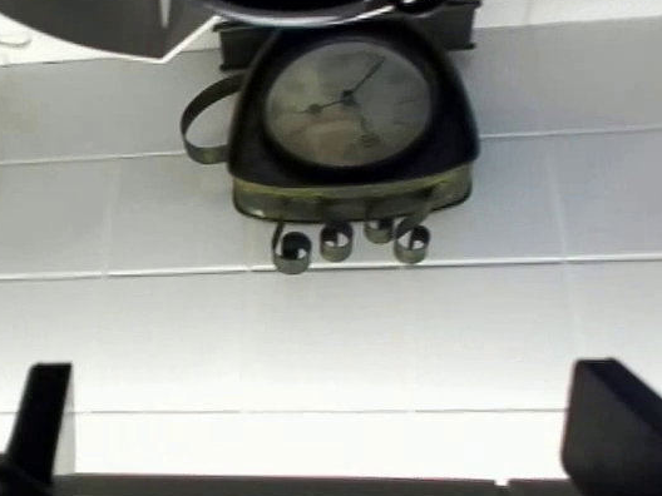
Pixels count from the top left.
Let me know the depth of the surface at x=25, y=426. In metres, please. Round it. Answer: about 0.13 metres
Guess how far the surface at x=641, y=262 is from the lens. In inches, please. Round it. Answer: about 28 inches
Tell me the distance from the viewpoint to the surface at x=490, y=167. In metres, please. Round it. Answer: about 0.75 metres
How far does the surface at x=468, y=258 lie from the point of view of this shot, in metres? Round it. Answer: about 0.71 metres
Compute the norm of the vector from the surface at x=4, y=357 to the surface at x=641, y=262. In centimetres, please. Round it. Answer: about 46 centimetres
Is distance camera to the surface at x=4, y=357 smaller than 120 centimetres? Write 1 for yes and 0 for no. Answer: 1
